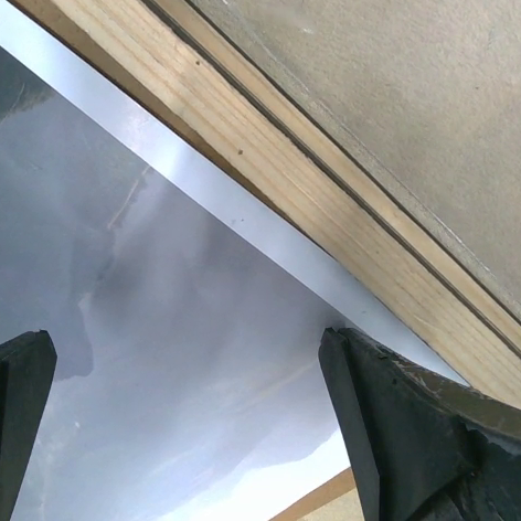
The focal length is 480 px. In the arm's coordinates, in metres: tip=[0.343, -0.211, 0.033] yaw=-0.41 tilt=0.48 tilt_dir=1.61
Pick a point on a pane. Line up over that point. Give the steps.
Pane: at (492, 96)
Where the gripper would land: (200, 322)
Offset right in the picture ≈ 0.075 m
Offset up in the picture ≈ 0.073 m
Picture right, in the arm's axes = (cos(yaw), sin(yaw)) = (cos(-0.41), sin(-0.41)) = (0.917, -0.399)
Picture up, in the arm's axes = (-sin(yaw), cos(yaw)) = (0.399, 0.917)
Move = offset right · picture right + offset up · picture up = 0.075 · (0.917, -0.399) + 0.073 · (0.399, 0.917) = (0.098, 0.037) m
New position = tip + move = (0.343, -0.211) + (0.098, 0.037) = (0.441, -0.174) m
Distance to move = √(0.098² + 0.037²) = 0.105 m
Lined up before moving (within 0.02 m)? 0.105 ≥ 0.02, so no
